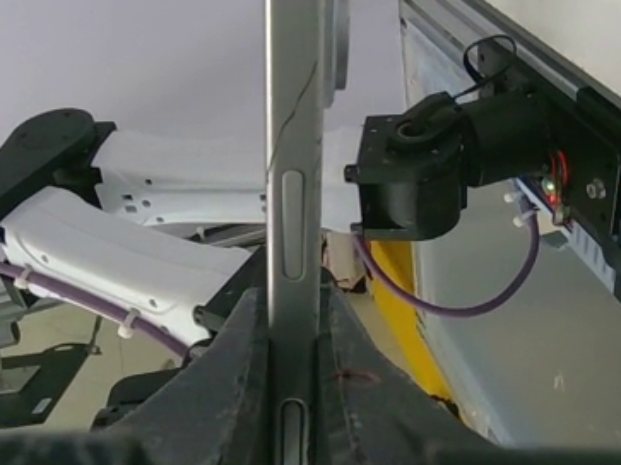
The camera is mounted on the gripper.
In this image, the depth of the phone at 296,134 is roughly 10 cm.
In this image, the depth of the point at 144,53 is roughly 76 cm.
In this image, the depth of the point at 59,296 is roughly 45 cm.
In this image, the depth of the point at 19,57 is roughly 73 cm.
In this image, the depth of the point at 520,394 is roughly 74 cm.
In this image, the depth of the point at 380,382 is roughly 9 cm.
